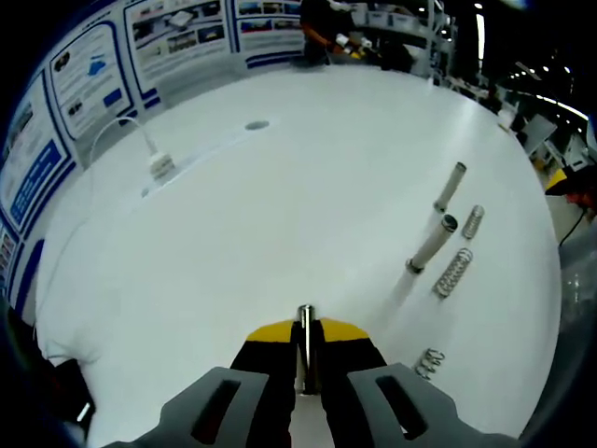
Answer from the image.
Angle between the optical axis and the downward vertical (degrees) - 38 deg
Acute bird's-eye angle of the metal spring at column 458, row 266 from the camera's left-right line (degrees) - 32 deg
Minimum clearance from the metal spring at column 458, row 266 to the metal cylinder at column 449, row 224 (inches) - 0.7 inches
